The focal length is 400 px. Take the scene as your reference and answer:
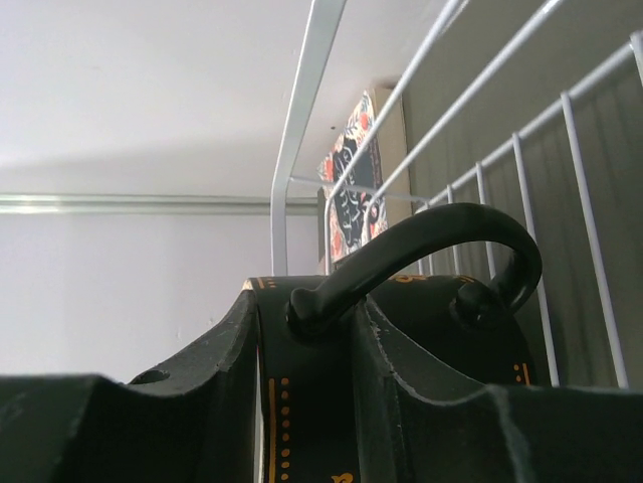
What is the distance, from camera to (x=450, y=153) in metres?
0.259

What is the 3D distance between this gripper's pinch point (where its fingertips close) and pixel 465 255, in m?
0.126

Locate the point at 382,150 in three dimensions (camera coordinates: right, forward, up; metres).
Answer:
(0.051, 0.330, 0.079)

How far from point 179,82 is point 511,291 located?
314 millimetres

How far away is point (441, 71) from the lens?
0.887 feet

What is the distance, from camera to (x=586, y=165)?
0.502 ft

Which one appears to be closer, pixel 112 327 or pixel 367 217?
pixel 367 217

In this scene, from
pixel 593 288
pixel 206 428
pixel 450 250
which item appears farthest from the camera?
pixel 450 250

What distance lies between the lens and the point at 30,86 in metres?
0.332

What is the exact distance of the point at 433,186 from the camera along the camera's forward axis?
28.2cm

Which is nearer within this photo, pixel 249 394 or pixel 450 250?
pixel 249 394

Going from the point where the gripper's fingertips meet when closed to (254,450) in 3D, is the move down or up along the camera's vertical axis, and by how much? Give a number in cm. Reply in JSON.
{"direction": "down", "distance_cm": 3.9}

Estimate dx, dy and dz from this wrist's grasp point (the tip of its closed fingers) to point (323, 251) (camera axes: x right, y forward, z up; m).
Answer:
(0.006, 0.510, 0.010)

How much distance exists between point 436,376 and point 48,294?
788mm

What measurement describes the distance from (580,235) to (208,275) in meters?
0.664

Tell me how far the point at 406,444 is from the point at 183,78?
1.133 feet

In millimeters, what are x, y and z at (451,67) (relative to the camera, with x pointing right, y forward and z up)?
(86, 258, 117)

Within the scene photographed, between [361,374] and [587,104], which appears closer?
[361,374]

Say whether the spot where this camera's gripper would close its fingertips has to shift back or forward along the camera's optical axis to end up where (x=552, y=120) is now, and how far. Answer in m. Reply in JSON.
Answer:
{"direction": "forward", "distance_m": 0.022}

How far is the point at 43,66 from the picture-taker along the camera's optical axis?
30.6 cm

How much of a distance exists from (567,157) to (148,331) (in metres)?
0.712

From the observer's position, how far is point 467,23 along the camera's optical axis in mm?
239

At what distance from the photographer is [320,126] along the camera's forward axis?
435mm

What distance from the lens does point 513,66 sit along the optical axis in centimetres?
19.7

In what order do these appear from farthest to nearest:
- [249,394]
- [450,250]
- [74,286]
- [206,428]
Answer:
[74,286], [450,250], [249,394], [206,428]

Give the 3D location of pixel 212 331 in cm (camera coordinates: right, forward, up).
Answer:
(-2.8, 10.2, -2.2)

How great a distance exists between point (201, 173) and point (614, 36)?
21.05 inches
